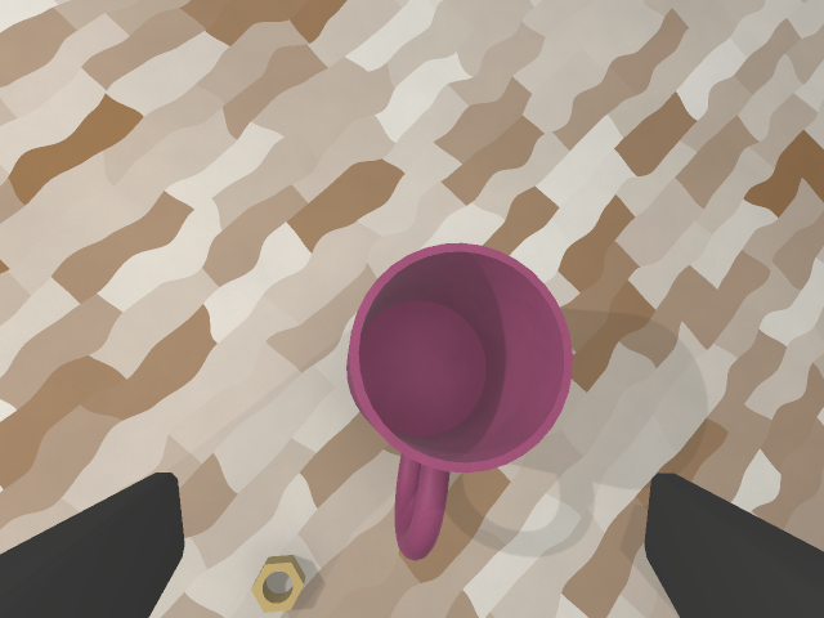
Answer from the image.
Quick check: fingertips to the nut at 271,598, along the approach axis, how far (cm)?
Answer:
10.2 cm
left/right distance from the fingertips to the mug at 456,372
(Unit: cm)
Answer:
2.1 cm right
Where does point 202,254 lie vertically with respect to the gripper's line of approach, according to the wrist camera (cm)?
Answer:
3.3 cm up
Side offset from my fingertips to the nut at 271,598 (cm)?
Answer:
6.2 cm left
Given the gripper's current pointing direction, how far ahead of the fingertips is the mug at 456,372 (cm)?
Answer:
15.1 cm
